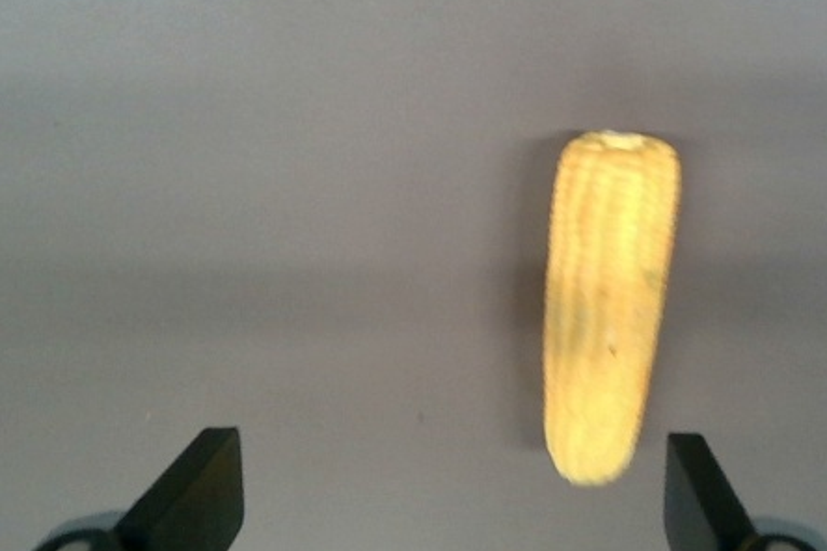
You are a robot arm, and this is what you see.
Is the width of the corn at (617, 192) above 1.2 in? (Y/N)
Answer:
Y
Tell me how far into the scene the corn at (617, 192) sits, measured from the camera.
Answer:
278 mm
